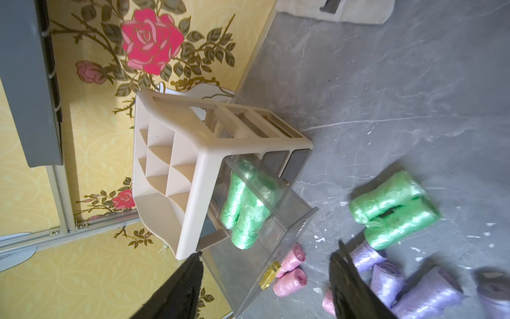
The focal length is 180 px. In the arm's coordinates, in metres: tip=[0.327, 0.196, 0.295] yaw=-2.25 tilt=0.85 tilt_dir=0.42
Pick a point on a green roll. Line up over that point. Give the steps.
Green roll: pixel (399, 189)
Spot straight below the gripper: (386, 179)
Error right in the picture ≈ 0.023 m
Error up in the picture ≈ -0.006 m
Picture right, in the arm's axes = (cos(yaw), sin(yaw)) = (cos(-2.25), sin(-2.25)) = (-0.628, -0.778)
Picture up, in the arm's axes = (-sin(yaw), cos(yaw)) = (0.778, -0.628)
Move = error right * picture right + error up * picture up = 0.023 * (-0.628, -0.778) + (-0.006) * (0.778, -0.628) = (-0.019, -0.014) m
Target = tip + move = (0.327, 0.196) + (-0.019, -0.014) = (0.308, 0.182) m
Distance to move = sqrt((-0.019)^2 + (-0.014)^2) = 0.024 m
Lined up before the move (within 0.02 m)? 0.024 >= 0.02, so no
